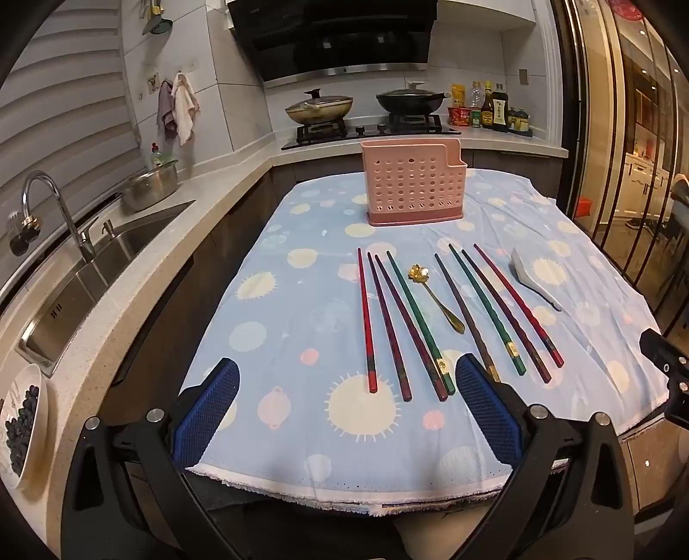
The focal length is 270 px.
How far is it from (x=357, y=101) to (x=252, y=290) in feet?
4.408

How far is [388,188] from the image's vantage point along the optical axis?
0.428 metres

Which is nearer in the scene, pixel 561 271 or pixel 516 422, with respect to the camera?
pixel 516 422

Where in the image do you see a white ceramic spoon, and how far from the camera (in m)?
[525, 278], 0.306 m

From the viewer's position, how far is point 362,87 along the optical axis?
1179mm

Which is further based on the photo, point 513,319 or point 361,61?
point 361,61

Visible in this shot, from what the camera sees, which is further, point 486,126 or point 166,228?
point 486,126

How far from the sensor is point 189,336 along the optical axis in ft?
1.450

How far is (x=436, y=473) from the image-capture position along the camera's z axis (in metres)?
0.160

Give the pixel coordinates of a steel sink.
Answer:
(86, 276)

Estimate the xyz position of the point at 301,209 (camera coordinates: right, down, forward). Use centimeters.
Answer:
(-9.7, -15.8, 57.2)

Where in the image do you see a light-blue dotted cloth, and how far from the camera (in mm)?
(302, 328), 304 mm

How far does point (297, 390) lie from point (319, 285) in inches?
6.22

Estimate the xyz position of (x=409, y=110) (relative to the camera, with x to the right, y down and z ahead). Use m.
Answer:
(0.288, -0.762, 0.990)

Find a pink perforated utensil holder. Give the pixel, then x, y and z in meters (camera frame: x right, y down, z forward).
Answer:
[414,183], at (0.118, -0.163, 0.420)

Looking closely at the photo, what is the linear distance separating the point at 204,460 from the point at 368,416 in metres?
0.164

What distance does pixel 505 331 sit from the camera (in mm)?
251

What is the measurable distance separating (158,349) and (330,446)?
330mm

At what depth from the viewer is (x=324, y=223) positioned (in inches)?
19.72

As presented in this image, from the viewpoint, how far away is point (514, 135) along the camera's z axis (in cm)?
97.3

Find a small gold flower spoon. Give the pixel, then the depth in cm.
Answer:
(435, 297), 31.4 cm

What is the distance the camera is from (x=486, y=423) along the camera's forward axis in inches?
3.05
